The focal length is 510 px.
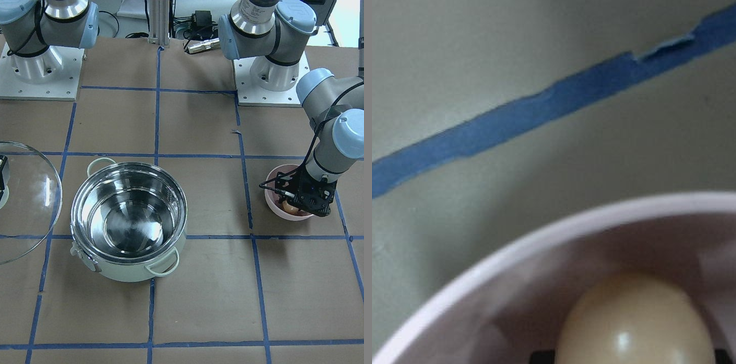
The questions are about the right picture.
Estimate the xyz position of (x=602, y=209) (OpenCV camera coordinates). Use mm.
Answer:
(15, 8, 154)

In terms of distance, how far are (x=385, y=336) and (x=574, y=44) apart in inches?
4.22

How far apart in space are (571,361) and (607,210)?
46mm

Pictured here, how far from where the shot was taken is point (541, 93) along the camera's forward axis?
0.496ft

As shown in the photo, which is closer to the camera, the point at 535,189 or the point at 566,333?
the point at 566,333

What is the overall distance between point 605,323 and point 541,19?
8.7cm

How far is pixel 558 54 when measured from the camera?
0.150 m

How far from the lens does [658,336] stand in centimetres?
12.5

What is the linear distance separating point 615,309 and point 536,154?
5.2 cm

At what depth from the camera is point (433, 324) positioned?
147 mm

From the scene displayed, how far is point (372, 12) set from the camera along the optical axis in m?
0.148

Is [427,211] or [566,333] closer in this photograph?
[566,333]

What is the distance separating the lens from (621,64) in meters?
0.150

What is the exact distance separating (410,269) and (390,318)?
0.017 m

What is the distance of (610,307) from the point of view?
0.132 meters

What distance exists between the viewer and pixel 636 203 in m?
0.153

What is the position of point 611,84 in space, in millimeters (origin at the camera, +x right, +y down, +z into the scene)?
(17, -29, 151)

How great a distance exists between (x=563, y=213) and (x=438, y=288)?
0.045m

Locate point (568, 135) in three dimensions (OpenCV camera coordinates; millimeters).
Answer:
(4, -14, 153)

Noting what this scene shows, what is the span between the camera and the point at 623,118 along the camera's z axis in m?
0.152
